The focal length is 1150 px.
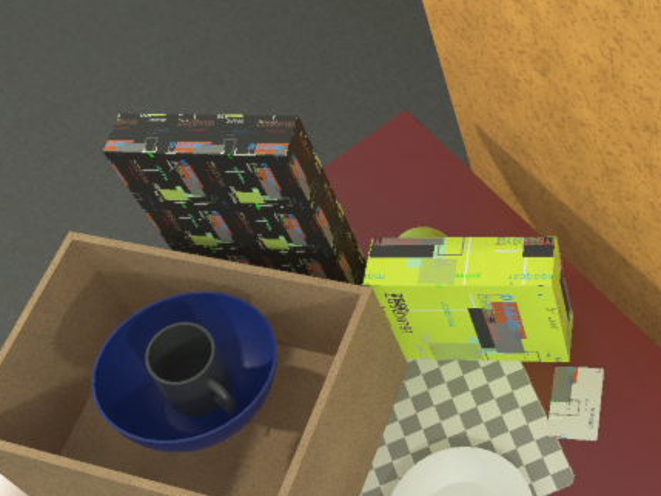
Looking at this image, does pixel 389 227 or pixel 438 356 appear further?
pixel 389 227

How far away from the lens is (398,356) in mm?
1284

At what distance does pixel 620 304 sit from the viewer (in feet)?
4.963

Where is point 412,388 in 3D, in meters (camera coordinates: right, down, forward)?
(0.092, 0.160, 1.302)

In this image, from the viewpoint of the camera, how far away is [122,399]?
1247 mm

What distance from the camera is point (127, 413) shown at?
1.238m

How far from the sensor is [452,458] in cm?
122.5

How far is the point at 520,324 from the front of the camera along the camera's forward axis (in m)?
1.211

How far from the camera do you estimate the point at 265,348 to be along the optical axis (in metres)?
1.247

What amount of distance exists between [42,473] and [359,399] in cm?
33.9

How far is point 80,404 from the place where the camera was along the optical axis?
55.25 inches

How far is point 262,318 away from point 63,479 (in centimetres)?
26.1

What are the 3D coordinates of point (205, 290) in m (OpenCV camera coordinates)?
(-0.140, 0.048, 1.324)

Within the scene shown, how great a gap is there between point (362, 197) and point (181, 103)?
124.3 centimetres

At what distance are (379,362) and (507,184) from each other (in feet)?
1.565

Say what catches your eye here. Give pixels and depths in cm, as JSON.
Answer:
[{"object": "card", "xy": [575, 402], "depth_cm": 123.4}, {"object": "box", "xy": [473, 298], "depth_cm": 118.3}, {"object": "bowl", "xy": [148, 404], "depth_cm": 126.5}]
